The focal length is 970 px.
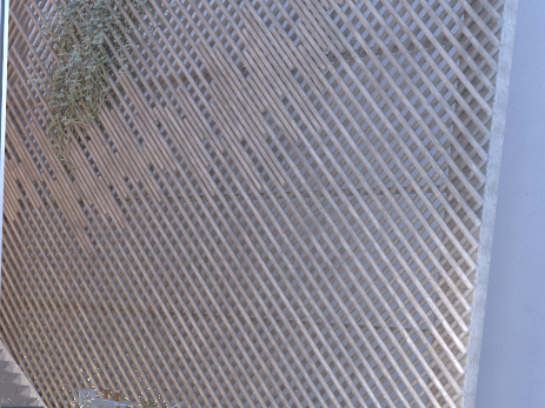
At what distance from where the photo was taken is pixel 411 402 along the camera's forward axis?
5.39 metres

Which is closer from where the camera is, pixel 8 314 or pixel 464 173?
pixel 464 173

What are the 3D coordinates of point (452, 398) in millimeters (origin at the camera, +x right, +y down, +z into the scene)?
(981, 1030, 5211)

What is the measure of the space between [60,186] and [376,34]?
9.96 ft

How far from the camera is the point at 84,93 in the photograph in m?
7.81

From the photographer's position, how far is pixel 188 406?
656 cm

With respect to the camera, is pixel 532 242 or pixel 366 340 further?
pixel 532 242

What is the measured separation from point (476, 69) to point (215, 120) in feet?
6.39

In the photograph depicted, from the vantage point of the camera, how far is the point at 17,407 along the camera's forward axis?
162 inches

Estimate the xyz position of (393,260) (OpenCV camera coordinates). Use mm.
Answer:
(688, 318, 5644)

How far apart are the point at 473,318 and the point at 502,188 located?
1383 mm

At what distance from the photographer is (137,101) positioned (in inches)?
288

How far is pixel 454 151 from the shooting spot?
5.49m

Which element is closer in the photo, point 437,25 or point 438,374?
point 438,374

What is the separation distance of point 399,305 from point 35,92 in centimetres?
404

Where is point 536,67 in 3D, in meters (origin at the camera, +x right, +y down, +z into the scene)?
(1.63, -0.80, 6.39)

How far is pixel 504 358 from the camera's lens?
6.15 metres

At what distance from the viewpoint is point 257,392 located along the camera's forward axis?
615cm

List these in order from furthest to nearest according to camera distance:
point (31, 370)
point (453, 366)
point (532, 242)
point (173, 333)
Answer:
point (31, 370) > point (173, 333) > point (532, 242) > point (453, 366)

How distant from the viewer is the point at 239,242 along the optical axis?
645cm

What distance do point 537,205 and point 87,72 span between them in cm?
339

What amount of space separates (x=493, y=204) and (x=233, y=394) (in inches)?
81.9

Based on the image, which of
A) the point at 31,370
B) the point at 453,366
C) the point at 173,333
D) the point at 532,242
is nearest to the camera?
the point at 453,366
